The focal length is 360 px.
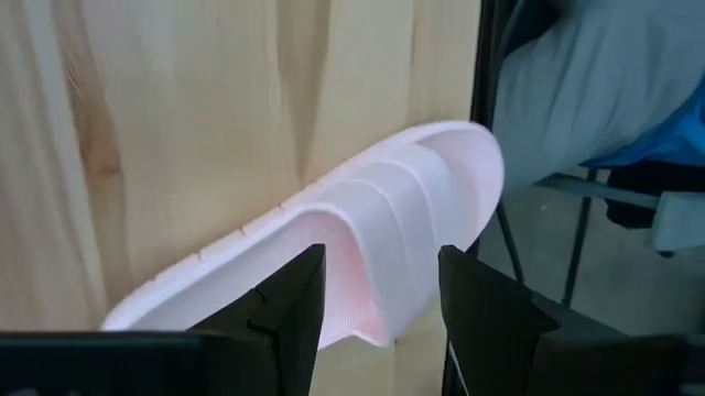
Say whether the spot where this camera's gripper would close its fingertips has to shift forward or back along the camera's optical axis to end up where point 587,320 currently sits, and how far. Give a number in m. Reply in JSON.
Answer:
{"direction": "back", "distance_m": 0.047}

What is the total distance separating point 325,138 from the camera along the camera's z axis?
226 millimetres

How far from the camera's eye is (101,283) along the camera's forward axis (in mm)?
195

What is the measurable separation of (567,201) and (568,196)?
25mm

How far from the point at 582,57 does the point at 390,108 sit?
43.9cm

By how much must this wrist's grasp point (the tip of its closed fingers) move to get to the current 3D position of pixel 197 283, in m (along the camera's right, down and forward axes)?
(-0.094, 0.025, 0.080)

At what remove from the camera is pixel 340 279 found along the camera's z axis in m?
0.224

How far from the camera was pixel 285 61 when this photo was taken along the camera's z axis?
0.203m

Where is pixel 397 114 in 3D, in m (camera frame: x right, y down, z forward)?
(0.029, -0.059, 0.243)

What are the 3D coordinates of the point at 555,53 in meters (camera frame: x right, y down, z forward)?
(0.297, -0.219, 0.523)

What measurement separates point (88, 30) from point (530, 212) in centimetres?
156.0

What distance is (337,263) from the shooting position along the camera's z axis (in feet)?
0.720

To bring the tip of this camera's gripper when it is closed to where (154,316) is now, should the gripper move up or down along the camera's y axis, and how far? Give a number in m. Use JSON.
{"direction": "down", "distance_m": 0.040}

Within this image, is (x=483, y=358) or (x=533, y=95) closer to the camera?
(x=483, y=358)

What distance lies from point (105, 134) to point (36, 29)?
0.050 meters

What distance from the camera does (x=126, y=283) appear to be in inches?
7.86

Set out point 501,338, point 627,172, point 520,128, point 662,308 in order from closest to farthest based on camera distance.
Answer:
point 501,338 < point 520,128 < point 627,172 < point 662,308

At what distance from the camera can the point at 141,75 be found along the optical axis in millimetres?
176

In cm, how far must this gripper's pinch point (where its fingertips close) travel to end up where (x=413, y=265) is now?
10.4

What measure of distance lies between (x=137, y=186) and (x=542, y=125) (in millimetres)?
516

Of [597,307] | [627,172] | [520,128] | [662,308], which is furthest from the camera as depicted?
[662,308]

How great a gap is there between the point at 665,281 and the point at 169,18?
2.823 meters

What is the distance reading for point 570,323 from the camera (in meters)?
0.062

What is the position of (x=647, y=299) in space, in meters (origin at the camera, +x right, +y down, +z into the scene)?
(1.727, 0.584, 2.086)

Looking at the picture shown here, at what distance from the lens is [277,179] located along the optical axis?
221 mm

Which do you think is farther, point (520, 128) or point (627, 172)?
point (627, 172)

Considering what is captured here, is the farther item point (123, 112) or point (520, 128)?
point (520, 128)
